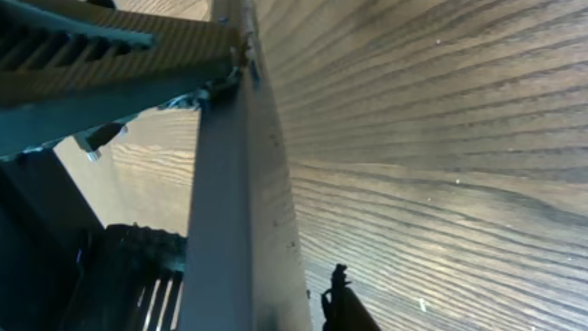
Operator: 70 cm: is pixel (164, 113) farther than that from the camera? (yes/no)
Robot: No.
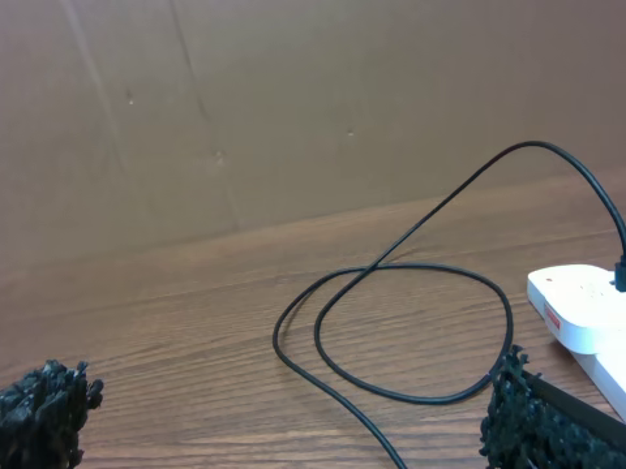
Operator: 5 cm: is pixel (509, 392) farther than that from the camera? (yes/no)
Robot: Yes.
